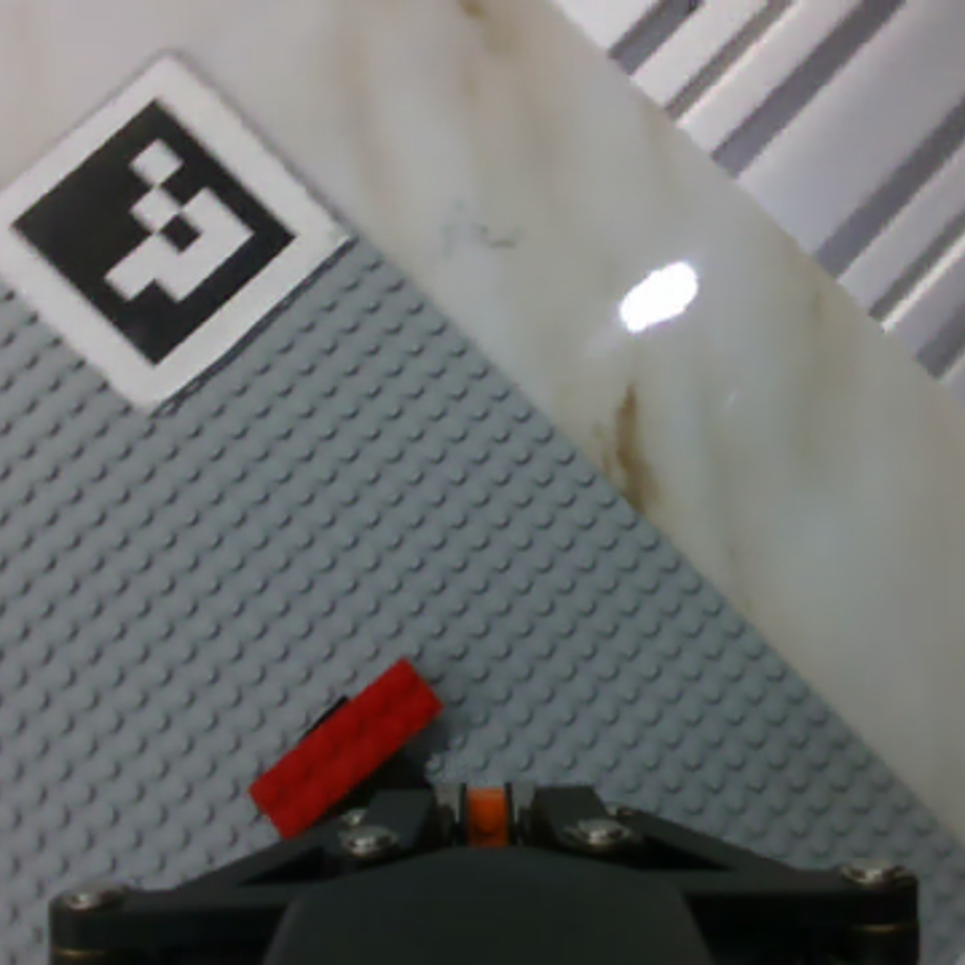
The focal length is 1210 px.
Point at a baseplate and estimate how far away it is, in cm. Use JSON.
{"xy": [25, 599], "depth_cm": 29.9}
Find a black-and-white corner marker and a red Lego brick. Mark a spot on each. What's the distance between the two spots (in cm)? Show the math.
Black-and-white corner marker: at (156, 231), depth ≈ 31.0 cm
Red Lego brick: at (395, 709), depth ≈ 29.4 cm
Offset in the image plane ≈ 13.4 cm
Depth offset = 31.0 - 29.4 = 1.6 cm
Distance = √(offset in the image plane² + depth offset²) = √(13.4² + 1.6²) = 13.5 cm
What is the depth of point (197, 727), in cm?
30.1
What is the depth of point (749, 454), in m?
0.329
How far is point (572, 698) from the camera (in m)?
0.316
